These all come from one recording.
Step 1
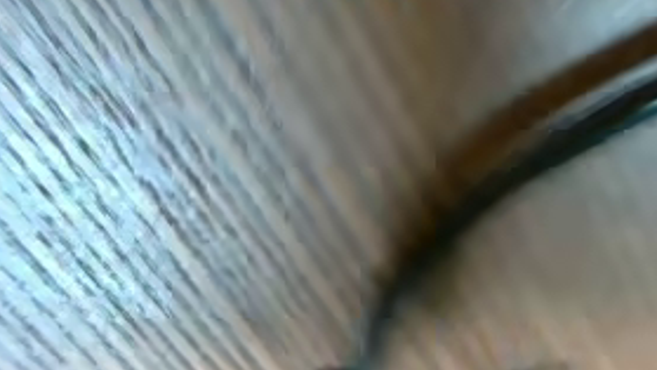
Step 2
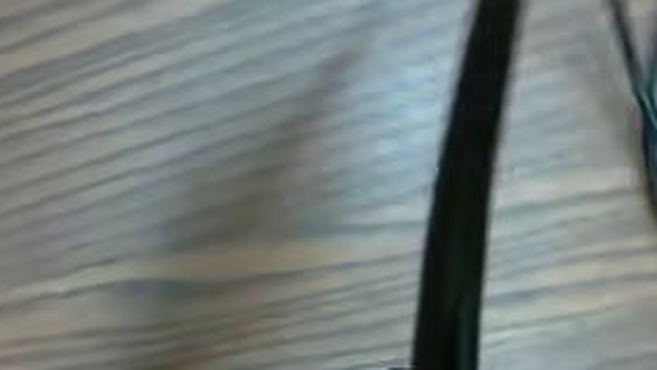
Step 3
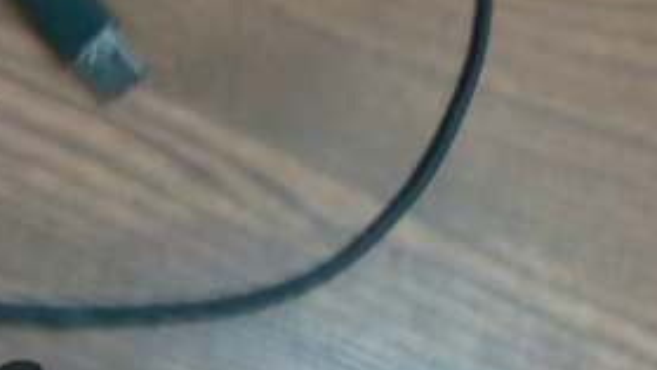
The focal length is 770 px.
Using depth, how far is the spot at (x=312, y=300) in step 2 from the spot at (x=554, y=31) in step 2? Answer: Straight line: 4.9 inches.
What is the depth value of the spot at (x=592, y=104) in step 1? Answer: It's 3.6 inches away.
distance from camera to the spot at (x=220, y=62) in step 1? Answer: Estimated at 3.6 inches.
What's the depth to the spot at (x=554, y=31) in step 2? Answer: I'd estimate 10.3 inches.
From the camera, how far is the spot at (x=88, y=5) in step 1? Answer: Maybe 3.6 inches.
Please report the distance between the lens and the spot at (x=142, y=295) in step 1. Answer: About 4.4 inches.
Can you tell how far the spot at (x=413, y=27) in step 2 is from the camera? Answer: That's 10.2 inches.
